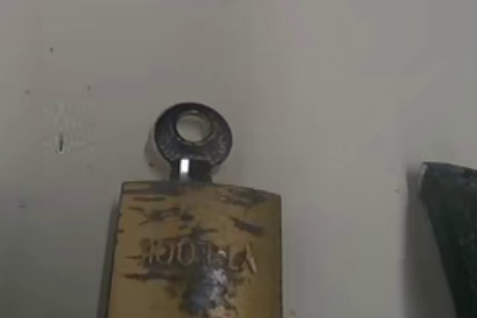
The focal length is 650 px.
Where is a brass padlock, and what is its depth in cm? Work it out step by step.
Location: (198, 274)
Endpoints: (109, 305), (282, 305)
Size in the image = 282 - 109 = 173 px
Physical size ≈ 2.3 cm
Distance from the camera = focal length × physical size / size in the image = 650 × 2.3 / 173 = 8.6 cm
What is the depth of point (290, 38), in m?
0.12
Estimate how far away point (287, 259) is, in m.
0.10
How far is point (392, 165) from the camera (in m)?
0.11
